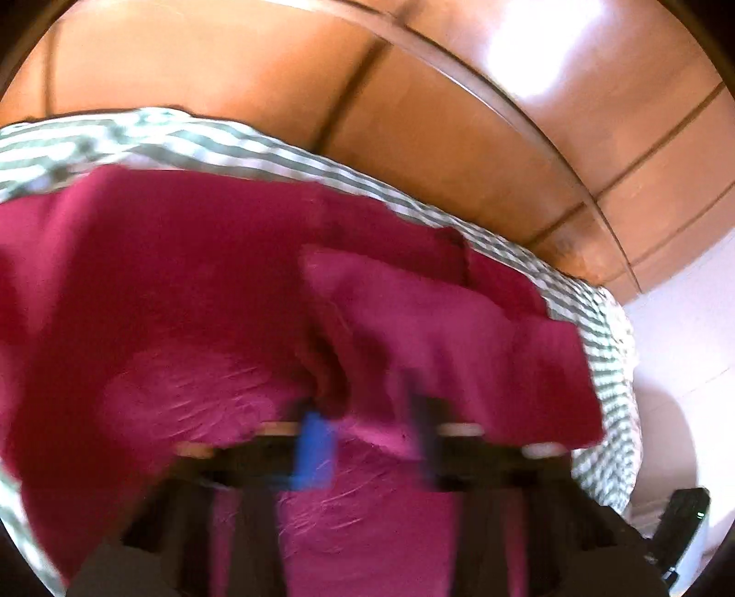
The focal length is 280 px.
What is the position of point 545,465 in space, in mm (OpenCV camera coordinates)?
(50, 43, 57)

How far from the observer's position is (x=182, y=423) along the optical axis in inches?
3.21

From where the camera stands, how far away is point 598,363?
360 mm

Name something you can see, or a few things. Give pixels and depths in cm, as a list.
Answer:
- garment (184, 285): 10.1 cm

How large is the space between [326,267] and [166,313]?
0.075 m

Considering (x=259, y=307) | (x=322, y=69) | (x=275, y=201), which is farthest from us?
(x=322, y=69)

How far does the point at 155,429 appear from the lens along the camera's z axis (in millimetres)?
75

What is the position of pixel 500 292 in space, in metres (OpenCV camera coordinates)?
(0.103, -0.012, 0.199)

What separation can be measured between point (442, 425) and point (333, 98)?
0.274 meters

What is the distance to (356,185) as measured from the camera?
0.206 meters

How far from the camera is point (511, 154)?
0.870 feet

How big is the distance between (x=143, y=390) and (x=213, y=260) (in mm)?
64

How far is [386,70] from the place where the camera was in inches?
7.32

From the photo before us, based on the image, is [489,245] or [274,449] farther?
[489,245]

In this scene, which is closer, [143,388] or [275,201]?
[143,388]

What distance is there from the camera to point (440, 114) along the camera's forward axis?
227 millimetres

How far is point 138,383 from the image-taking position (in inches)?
3.13

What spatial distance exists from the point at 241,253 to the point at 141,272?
49mm
